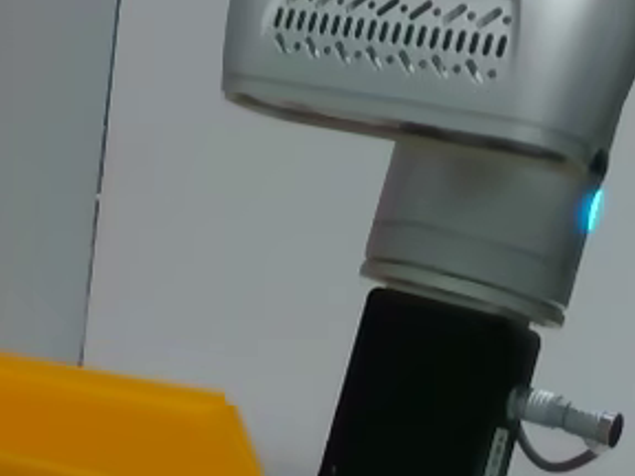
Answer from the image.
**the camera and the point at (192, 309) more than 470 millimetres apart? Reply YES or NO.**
YES

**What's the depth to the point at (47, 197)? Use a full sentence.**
The distance between the lens and the point at (47, 197) is 828 millimetres.

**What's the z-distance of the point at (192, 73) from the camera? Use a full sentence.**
Looking through the camera, the point at (192, 73) is about 881 millimetres away.

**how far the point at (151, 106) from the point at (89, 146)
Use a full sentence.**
From the point at (151, 106) to the point at (89, 146) it is 49 millimetres.

